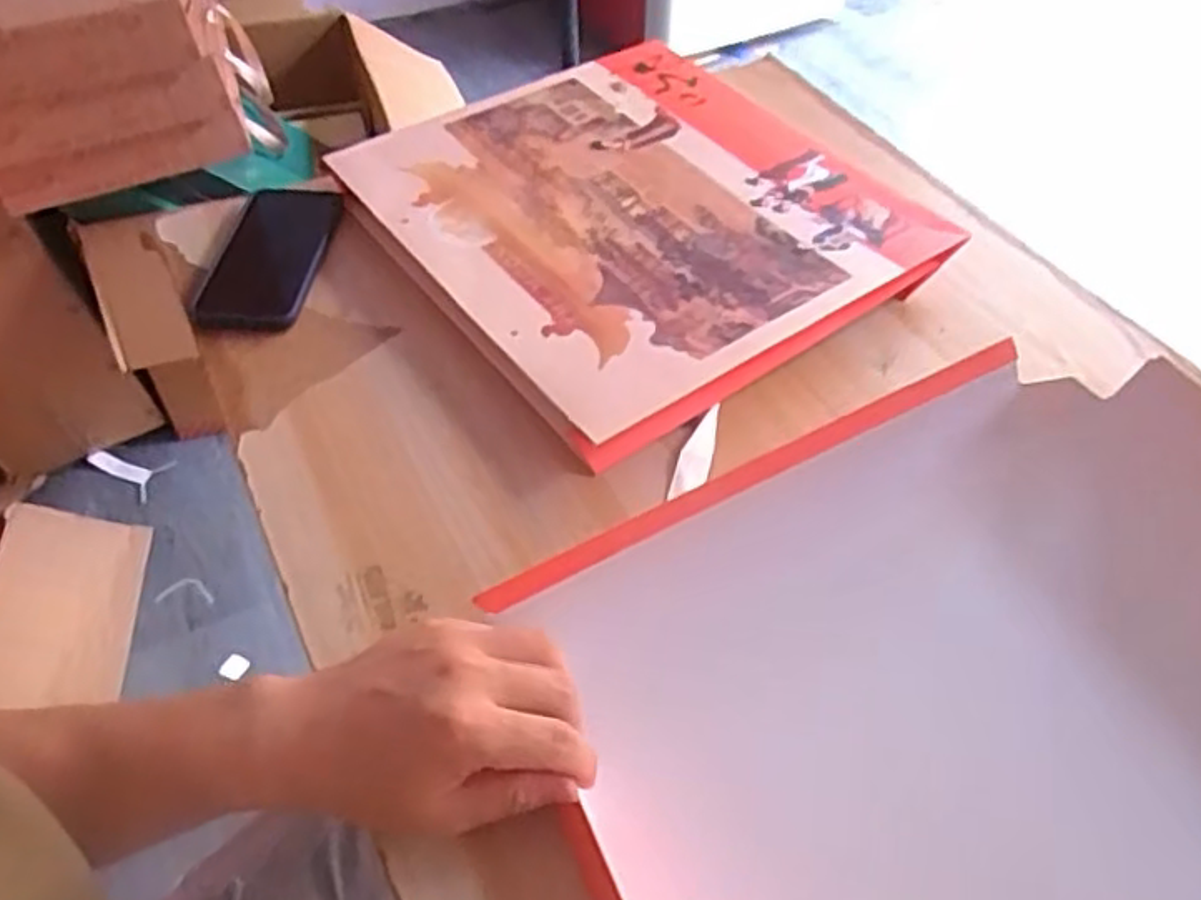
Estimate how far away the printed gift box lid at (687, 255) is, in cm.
77.0
